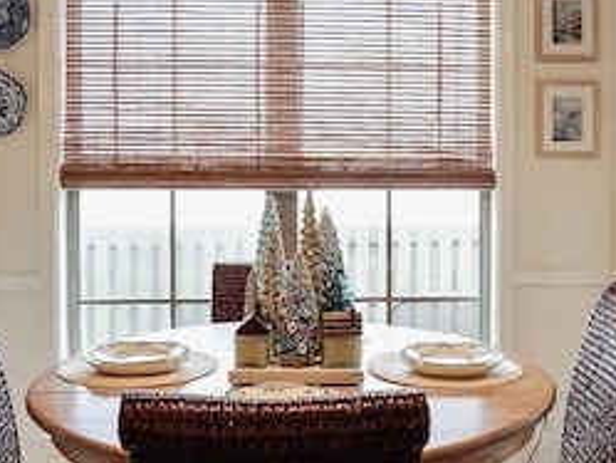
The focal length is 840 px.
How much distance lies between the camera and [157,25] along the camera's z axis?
3177 millimetres

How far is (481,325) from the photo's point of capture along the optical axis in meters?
3.38

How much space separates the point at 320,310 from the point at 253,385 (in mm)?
256

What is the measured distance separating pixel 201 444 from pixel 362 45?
229 centimetres

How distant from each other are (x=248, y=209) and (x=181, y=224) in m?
0.27

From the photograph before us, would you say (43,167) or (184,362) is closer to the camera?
(184,362)

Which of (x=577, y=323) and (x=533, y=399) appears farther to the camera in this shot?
(x=577, y=323)

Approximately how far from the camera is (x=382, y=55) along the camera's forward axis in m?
3.19

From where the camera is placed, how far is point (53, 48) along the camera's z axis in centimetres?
314

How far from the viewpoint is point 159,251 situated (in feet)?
11.0

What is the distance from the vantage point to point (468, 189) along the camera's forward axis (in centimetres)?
324

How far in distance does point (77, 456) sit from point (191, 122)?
1.78m

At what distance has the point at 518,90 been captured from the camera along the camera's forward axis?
3.19 meters

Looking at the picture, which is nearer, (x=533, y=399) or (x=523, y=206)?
(x=533, y=399)

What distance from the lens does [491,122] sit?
323 centimetres

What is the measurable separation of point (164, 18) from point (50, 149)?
25.5 inches

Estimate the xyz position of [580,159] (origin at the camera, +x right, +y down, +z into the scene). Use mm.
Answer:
(1054, -280, 3210)

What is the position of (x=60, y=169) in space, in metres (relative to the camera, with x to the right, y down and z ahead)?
(-0.92, -0.24, 3.20)

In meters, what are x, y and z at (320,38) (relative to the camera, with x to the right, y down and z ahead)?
(0.05, -0.74, 3.19)

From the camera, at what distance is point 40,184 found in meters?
3.19

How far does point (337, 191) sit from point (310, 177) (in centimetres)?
14
